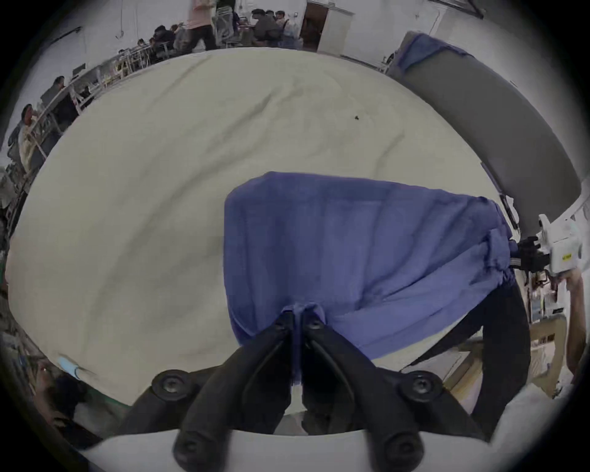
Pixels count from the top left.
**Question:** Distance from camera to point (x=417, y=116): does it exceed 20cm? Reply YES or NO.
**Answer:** YES.

